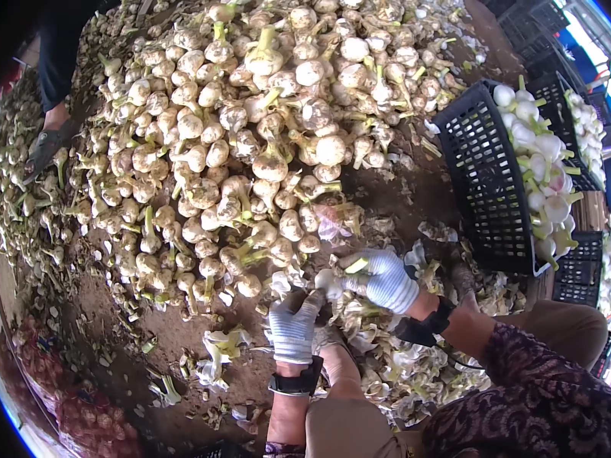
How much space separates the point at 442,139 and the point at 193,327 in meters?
0.786

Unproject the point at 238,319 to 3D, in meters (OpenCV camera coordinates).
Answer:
(-0.151, 0.196, 0.475)

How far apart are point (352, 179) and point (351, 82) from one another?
0.704 ft

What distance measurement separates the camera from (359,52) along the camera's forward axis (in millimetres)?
372

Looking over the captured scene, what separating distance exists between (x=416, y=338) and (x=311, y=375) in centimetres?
17.6

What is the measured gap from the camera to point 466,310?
263 mm

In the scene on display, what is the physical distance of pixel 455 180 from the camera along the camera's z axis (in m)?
0.523

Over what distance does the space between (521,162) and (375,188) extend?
0.347m

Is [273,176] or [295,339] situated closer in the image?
[295,339]

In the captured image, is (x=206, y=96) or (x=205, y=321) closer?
(x=206, y=96)

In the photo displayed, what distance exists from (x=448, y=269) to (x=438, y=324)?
0.293m

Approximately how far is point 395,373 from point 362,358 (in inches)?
3.39

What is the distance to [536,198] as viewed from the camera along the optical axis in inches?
12.24

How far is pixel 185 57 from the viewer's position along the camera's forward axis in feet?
1.045

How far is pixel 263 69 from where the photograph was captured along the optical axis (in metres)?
0.345

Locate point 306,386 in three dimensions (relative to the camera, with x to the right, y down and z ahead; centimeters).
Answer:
(-0.2, 22.5, 28.2)

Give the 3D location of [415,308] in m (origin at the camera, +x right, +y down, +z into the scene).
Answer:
(0.154, 0.111, 0.292)

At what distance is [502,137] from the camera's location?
0.323m

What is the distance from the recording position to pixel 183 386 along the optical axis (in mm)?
450

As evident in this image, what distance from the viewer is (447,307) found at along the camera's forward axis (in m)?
0.272

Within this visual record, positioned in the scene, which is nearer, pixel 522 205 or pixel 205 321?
pixel 522 205
